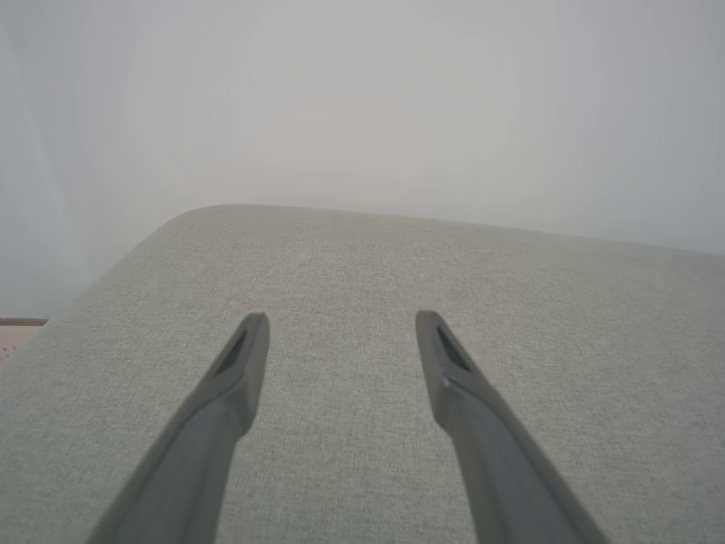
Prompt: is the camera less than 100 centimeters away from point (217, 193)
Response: Yes.

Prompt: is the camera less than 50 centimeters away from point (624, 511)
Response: Yes.

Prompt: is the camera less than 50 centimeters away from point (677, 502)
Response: Yes.

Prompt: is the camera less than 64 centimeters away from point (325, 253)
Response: Yes.

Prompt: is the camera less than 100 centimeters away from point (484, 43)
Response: Yes.

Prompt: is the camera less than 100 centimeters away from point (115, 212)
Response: Yes.

